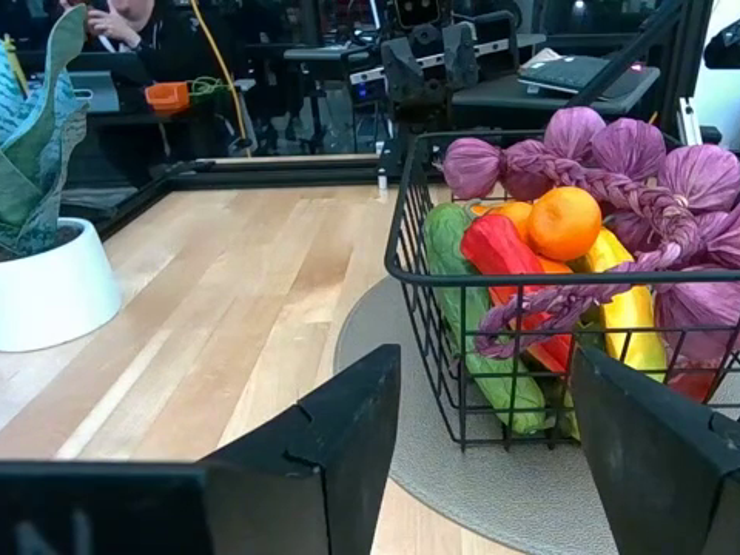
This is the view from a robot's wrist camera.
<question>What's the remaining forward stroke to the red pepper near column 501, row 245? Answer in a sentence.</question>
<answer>Projected onto the approach axis, the distance from the fingertips to the red pepper near column 501, row 245 comes to 0.173 m.</answer>
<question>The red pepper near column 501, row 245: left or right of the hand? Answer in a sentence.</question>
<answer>Compared with the jaws, the red pepper near column 501, row 245 is off to the right.</answer>
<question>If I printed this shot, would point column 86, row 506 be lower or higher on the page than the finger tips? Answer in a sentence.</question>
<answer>Point column 86, row 506 is lower in the shot.</answer>
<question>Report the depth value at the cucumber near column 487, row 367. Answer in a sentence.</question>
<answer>The cucumber near column 487, row 367 has a depth from the camera of 0.269 m.</answer>
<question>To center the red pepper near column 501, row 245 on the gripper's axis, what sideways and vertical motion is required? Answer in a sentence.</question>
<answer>To center the red pepper near column 501, row 245 on the tool axis, the gripper moves 0.022 m right and 0.021 m down.</answer>
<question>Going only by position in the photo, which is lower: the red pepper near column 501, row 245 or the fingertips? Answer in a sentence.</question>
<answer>The fingertips are lower in the photo.</answer>
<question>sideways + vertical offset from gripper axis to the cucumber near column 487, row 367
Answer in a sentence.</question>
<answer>In the end effector's frame, pointing the fingers straight at the cucumber near column 487, row 367 calls for a shift of 0.013 m right and 0.080 m down.</answer>
